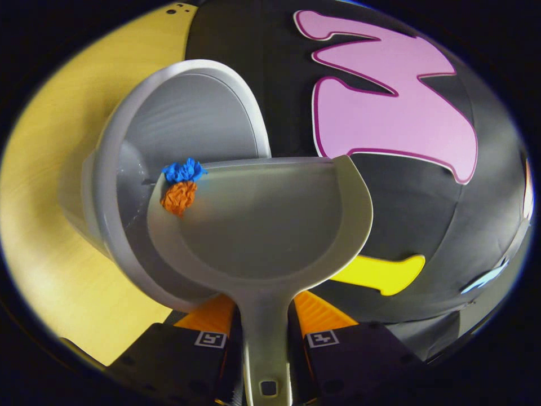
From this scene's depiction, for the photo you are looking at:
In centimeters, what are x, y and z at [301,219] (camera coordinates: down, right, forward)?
(1.6, 2.7, 15.8)

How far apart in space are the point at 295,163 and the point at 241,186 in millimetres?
60

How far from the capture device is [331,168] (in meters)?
0.18

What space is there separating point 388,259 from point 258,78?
492 millimetres

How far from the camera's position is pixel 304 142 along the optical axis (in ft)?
0.98

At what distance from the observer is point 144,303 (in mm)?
174

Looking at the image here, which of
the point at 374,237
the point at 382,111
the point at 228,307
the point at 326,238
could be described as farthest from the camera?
the point at 374,237

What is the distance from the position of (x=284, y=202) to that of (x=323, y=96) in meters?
0.23

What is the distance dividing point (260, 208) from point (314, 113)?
0.724 feet

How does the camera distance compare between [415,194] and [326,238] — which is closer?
[326,238]

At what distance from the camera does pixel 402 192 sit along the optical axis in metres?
0.26

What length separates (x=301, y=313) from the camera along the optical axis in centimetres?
8.7

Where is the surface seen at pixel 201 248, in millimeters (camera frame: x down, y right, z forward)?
(46, -61, 147)

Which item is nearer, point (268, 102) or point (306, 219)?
point (306, 219)

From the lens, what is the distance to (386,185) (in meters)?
0.27

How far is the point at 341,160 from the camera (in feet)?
0.58

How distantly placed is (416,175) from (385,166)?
0.214 feet

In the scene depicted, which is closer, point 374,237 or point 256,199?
point 256,199

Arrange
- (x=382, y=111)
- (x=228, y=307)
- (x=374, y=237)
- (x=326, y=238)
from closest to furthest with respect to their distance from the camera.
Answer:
(x=228, y=307)
(x=326, y=238)
(x=382, y=111)
(x=374, y=237)

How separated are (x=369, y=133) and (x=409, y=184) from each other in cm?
12.2

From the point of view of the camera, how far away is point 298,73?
0.22 meters

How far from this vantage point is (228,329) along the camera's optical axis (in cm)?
7.2

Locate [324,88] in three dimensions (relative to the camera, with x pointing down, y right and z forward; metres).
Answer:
(-0.214, 0.090, 0.231)
